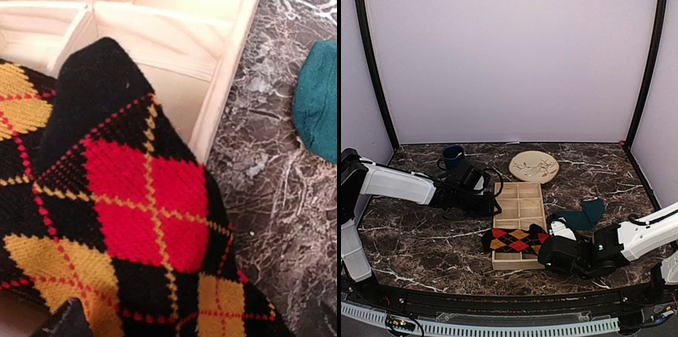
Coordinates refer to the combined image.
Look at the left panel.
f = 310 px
For alignment with the argyle socks seen at (127, 209), the direction of travel is left.
Moving straight along its axis, the tool tip reaches the level of the argyle socks seen at (127, 209) after 2.0 centimeters.
